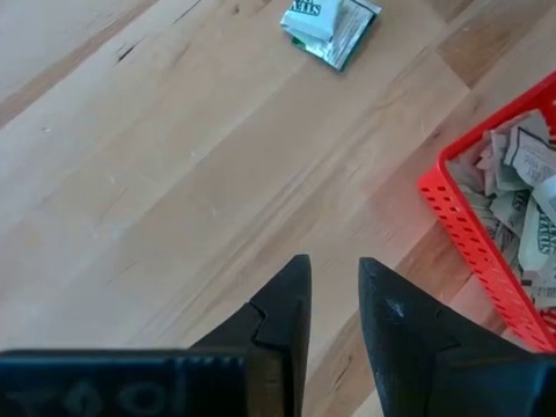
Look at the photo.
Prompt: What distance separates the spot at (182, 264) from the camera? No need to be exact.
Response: Approx. 23cm.

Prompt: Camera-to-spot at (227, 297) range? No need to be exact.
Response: Approx. 23cm.

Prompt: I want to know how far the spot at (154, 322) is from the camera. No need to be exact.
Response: Approx. 22cm.

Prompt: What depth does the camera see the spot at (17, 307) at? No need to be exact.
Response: Approx. 22cm.

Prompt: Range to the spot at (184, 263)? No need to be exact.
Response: Approx. 23cm.

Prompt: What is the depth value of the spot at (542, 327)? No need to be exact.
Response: Approx. 19cm.

